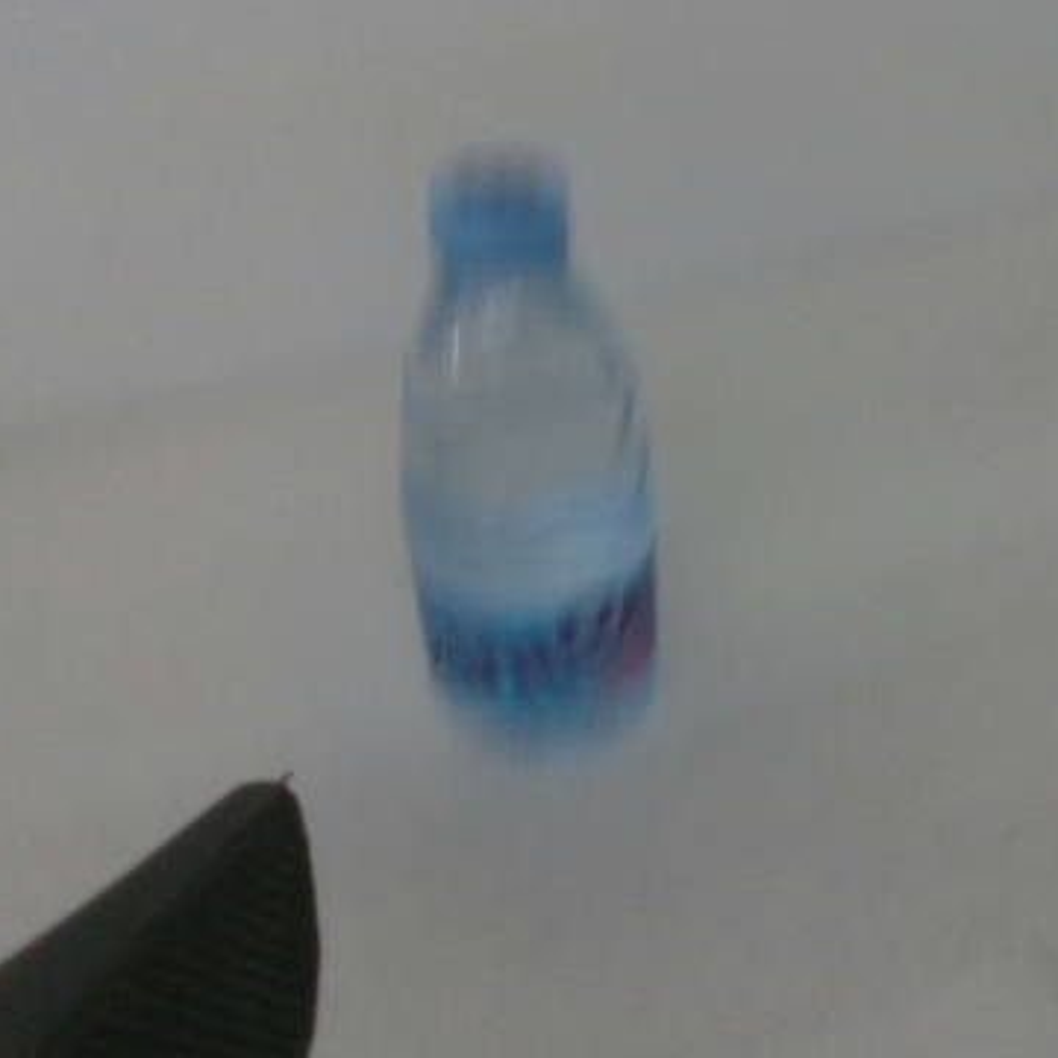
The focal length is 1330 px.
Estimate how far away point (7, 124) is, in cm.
43.8
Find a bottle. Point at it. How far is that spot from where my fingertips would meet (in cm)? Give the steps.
Where the fingertips would meet: pixel (714, 876), depth: about 11.9 cm
Bottle: pixel (530, 518), depth: about 32.2 cm
Forward = object depth - fingertip depth = 32.2 - 11.9 = 20.3 cm
Right of the fingertips: about -3.8 cm
Down from the fingertips: about -3.4 cm
Distance = sqrt(forward^2 + right^2 + down^2) = sqrt(20.3^2 + (-3.8)^2 + (-3.4)^2) = 20.9 cm
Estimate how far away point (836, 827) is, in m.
0.373
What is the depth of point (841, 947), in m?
0.340
